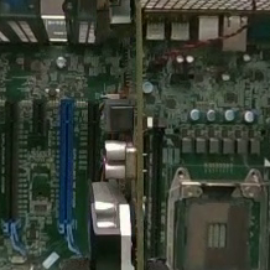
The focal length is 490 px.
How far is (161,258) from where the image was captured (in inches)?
14.76

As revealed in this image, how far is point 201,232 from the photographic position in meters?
0.38

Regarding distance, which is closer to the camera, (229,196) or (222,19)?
(222,19)

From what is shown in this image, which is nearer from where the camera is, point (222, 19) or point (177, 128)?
point (222, 19)

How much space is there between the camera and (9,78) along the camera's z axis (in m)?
0.36

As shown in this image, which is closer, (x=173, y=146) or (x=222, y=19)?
(x=222, y=19)

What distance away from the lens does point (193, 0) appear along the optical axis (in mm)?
312

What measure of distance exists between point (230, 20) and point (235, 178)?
0.12m

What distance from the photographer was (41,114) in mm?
359

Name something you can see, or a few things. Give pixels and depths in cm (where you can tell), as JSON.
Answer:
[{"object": "gpu", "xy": [133, 181]}, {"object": "motherboard", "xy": [212, 119], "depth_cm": 37.2}, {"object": "empty processor socket", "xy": [218, 237], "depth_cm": 38.0}]

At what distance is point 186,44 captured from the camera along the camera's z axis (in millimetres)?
363

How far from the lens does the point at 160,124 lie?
36.7 cm

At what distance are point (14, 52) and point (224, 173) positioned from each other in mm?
183

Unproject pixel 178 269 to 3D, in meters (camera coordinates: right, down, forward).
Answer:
(0.032, 0.102, 0.377)

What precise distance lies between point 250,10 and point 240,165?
0.12m

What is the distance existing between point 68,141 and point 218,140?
112 millimetres

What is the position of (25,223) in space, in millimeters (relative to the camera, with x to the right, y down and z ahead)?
(-83, 67, 363)

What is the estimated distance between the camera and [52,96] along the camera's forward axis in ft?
1.18
